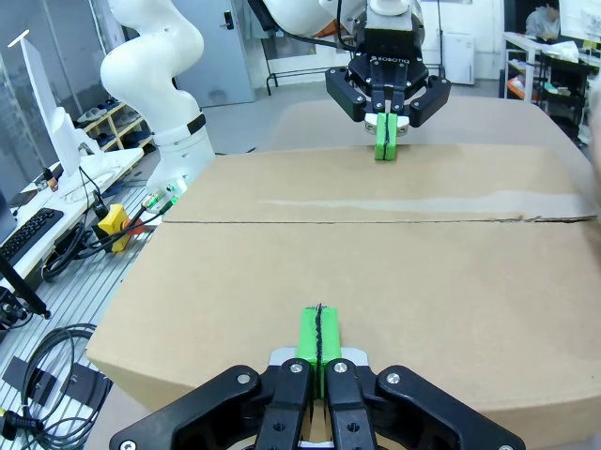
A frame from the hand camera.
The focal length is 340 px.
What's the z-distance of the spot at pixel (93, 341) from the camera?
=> The depth is 17.3 cm.
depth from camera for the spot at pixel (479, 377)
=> Close to 12.1 cm.
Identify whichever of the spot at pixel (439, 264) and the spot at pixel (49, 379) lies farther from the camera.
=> That's the spot at pixel (49, 379).
